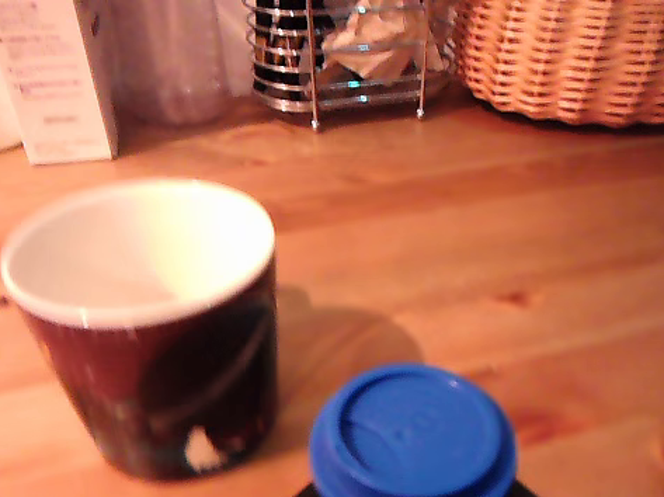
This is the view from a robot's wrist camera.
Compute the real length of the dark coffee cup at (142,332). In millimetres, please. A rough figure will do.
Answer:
107 mm.
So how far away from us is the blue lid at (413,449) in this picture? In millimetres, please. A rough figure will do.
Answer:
106 mm.
